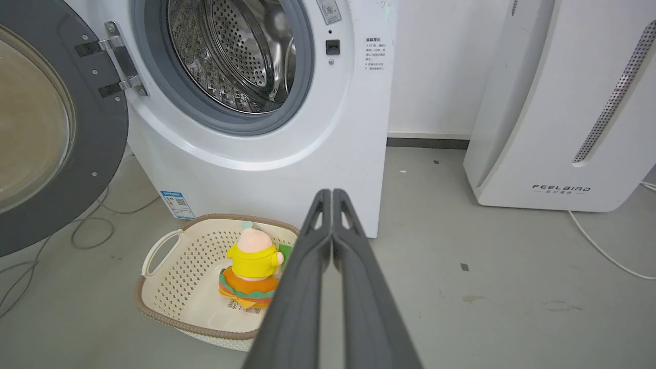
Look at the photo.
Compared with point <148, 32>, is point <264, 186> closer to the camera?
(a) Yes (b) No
b
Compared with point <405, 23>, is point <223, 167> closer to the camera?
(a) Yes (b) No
a
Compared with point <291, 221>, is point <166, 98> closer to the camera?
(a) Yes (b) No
a
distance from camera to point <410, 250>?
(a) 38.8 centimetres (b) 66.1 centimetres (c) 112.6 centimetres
b
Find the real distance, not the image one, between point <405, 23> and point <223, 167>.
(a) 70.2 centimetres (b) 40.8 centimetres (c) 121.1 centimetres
a
